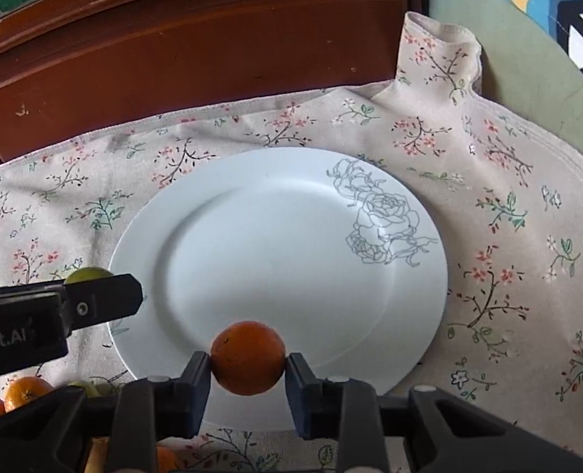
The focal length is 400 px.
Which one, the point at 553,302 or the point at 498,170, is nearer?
the point at 553,302

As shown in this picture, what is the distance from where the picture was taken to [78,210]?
0.294m

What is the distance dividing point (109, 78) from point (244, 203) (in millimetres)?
180

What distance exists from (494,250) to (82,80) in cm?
36.1

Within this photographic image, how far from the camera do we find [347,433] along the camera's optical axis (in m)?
0.071

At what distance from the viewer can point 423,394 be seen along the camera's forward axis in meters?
0.085

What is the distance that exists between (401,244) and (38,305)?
20.0 centimetres

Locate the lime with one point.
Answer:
[87, 275]

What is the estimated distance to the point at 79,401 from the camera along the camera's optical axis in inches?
2.98

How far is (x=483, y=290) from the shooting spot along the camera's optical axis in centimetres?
22.1

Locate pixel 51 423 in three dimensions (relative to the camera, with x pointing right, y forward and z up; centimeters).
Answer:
(-4.7, 6.3, -3.7)

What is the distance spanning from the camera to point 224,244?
0.256 metres

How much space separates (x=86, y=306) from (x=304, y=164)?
0.652 ft

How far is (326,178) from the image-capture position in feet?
0.926

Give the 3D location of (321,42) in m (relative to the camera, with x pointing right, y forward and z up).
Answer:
(0.030, 0.324, 0.171)

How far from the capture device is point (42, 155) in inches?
13.86

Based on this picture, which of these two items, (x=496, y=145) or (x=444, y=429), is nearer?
(x=444, y=429)

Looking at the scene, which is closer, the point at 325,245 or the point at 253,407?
the point at 253,407

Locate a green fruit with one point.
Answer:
(87, 388)
